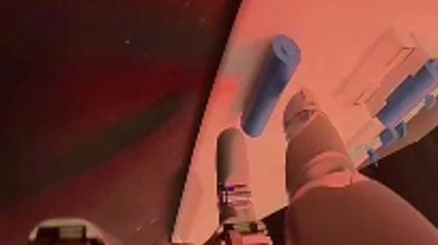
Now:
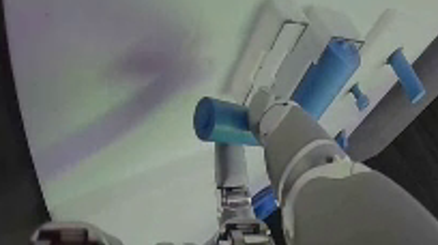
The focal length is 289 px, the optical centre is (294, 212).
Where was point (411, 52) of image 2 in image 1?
out of view
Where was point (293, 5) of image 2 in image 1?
[405, 32]
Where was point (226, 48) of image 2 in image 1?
[353, 58]
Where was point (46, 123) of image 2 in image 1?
[222, 102]
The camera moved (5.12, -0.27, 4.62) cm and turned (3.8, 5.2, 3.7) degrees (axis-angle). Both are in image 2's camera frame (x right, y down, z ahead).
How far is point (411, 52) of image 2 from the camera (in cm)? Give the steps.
In image 1: out of view, so can't triangulate
Depth ≈ 28.4 cm
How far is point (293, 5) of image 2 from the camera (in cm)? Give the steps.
In image 1: (405, 32)
Lens distortion: too large to triangulate
Depth ≈ 13.2 cm
